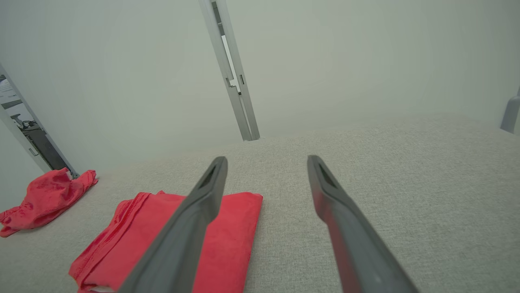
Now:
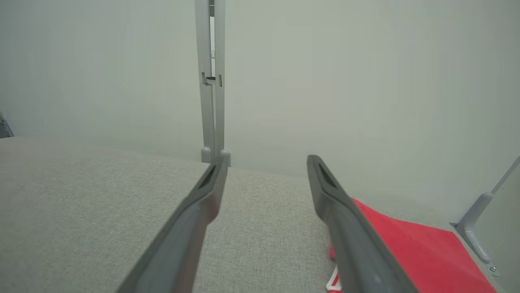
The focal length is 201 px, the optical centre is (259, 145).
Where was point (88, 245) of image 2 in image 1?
hidden
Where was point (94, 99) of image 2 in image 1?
[146, 131]
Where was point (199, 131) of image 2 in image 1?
[236, 128]
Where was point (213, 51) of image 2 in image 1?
[229, 58]
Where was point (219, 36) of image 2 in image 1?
[231, 44]
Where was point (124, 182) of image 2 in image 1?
[205, 160]
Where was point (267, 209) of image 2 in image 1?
[316, 143]
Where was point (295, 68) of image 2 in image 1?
[299, 47]
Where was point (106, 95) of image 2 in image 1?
[156, 124]
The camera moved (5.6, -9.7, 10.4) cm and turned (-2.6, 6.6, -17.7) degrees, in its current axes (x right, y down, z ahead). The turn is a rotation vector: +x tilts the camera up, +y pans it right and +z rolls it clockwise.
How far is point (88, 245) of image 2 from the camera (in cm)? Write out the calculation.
Same point in image 1: hidden, so can't triangulate
Depth ≈ 23.8 cm
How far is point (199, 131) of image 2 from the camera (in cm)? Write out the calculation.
Same point in image 1: (236, 128)
Lens distortion: small
Without the rotation = (236, 128) rotated by (2.6, -6.6, 17.7) degrees = (220, 109)
Shift in y = 109 - 131 = -22 px
Pixels from centre = 109 - 145 = -36 px
Depth = (focal length × move down - pixels from centre × move ahead) / shift = (201 × (-9.7) - (-36) × 10.4) / (-22) = (-1949.7 - (-374.4)) / (-22) = -1575.3 / (-22) = 71.6 cm
